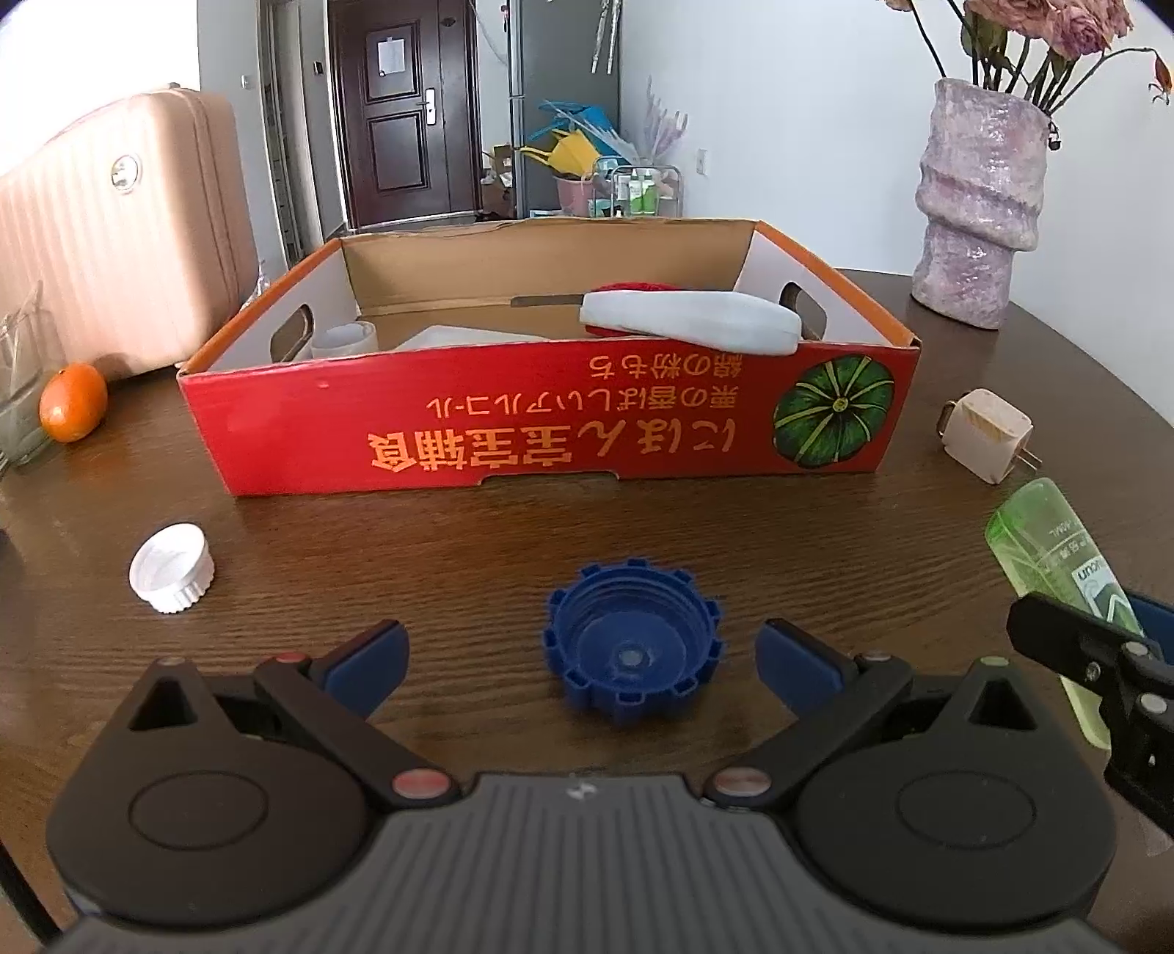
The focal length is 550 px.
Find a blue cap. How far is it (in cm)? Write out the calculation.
Pixel: (629, 641)
Opposite edges: (545, 654), (716, 628)
Apparent span = √((716 - 545)² + (654 - 628)²) = 173 px
Physical span ≈ 5.0 cm
Depth = focal length × physical span / apparent span = 550 × 5.0 / 173 = 15.9 cm
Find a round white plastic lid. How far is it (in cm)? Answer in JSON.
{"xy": [173, 571], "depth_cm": 17.5}
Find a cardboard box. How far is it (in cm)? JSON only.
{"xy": [283, 422], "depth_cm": 20.2}
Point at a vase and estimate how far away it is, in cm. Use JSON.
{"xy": [984, 164], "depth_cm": 32.1}
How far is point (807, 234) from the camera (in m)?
1.044
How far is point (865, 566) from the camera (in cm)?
19.8
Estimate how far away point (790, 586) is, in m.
0.192
